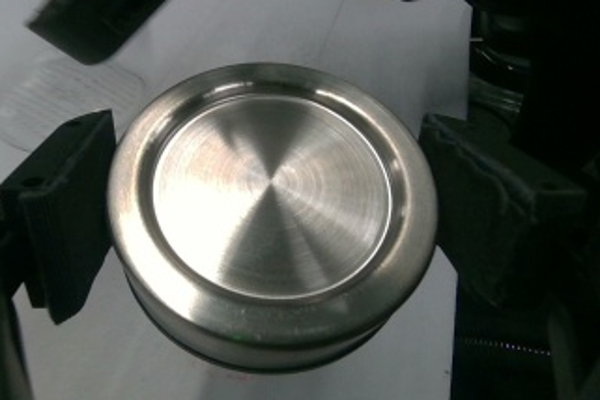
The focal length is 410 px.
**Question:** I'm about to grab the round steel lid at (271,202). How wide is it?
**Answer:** Roughly 0.066 m.

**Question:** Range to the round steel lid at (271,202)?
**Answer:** Roughly 0.084 m.

